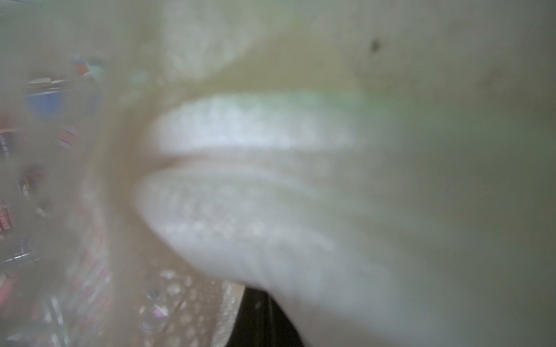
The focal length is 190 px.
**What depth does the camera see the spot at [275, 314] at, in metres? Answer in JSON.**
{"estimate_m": 0.067}

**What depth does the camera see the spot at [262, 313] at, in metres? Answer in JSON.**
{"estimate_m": 0.069}

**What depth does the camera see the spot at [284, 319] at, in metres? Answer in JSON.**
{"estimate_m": 0.066}

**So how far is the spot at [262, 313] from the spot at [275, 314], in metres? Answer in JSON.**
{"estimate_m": 0.005}

